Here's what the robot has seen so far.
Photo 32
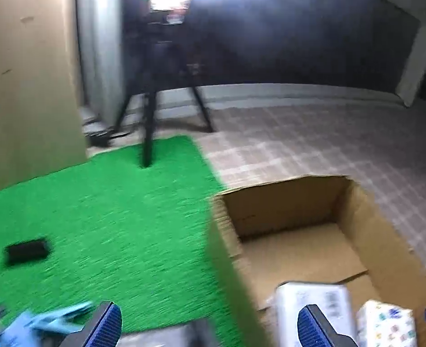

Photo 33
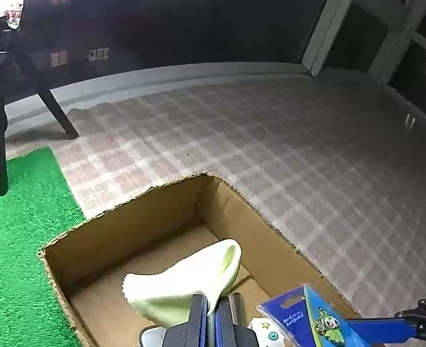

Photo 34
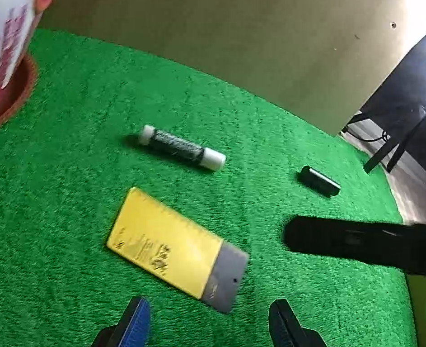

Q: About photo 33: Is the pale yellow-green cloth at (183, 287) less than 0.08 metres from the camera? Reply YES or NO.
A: NO
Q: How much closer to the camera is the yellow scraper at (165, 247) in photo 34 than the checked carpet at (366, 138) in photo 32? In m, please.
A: 0.321 metres
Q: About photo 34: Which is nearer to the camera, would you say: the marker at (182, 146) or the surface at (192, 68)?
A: the marker at (182, 146)
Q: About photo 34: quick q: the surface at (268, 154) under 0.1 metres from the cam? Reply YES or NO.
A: NO
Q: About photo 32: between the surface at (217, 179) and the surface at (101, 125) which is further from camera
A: the surface at (101, 125)
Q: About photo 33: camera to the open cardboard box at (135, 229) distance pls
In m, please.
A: approx. 0.221 metres
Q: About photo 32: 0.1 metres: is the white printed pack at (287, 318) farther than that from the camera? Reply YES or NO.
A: YES
